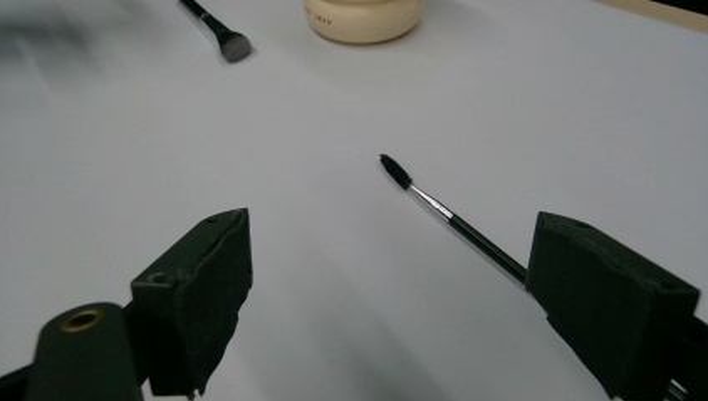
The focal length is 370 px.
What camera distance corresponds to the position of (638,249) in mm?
167

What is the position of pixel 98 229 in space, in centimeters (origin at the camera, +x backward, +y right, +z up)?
(-19.2, -13.6, -1.5)

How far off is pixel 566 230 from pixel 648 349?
27mm

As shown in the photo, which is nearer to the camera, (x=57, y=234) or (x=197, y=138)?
(x=57, y=234)

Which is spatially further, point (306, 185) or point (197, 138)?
point (197, 138)

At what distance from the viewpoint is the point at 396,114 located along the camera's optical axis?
0.240m

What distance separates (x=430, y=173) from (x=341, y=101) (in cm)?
8.9

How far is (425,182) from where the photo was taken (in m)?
0.201

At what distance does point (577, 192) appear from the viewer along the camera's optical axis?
7.52 inches

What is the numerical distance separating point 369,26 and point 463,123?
11.5 centimetres

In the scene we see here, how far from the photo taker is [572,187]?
0.193 m

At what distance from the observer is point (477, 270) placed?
16.5 cm

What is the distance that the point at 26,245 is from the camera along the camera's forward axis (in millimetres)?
188

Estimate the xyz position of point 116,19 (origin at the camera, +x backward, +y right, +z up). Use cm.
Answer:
(-35.8, -23.5, 17.9)

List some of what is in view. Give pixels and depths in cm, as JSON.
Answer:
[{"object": "liner brush", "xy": [455, 220], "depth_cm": 18.2}, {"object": "powder brush", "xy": [217, 31], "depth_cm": 30.2}]

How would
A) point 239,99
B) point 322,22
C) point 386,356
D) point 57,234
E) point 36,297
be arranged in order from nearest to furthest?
point 386,356
point 36,297
point 57,234
point 239,99
point 322,22

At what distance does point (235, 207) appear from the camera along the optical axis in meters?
0.197

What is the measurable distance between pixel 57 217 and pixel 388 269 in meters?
0.183
